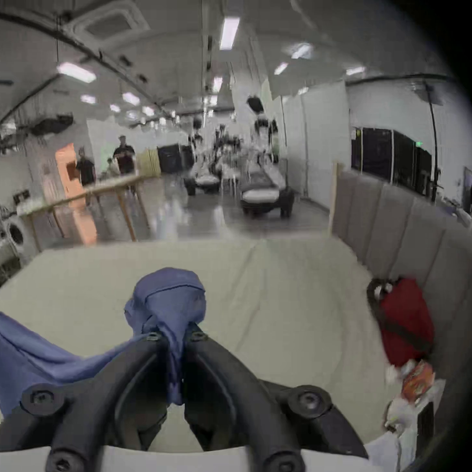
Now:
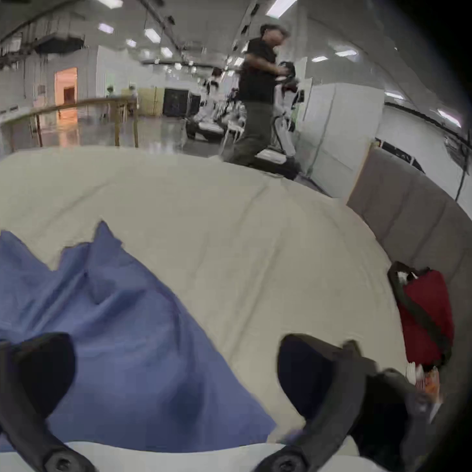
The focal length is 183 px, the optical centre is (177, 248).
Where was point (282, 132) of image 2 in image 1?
[268, 168]
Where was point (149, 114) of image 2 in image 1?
[150, 176]
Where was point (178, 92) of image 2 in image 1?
[170, 148]
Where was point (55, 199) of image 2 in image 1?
[105, 304]
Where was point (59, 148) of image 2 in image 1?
[86, 247]
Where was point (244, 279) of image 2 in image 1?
[228, 339]
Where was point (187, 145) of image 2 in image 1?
[190, 202]
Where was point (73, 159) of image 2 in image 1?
[103, 260]
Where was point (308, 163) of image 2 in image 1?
[302, 184]
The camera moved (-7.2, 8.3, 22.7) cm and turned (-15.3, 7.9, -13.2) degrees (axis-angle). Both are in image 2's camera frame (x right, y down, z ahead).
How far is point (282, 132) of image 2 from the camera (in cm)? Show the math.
Match in image 1: (268, 168)
Lens distortion: too large to triangulate
Estimated depth ≈ 159.4 cm
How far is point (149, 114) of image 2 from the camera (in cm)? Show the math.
Match in image 1: (150, 176)
Lens distortion: too large to triangulate
Estimated depth ≈ 594.4 cm
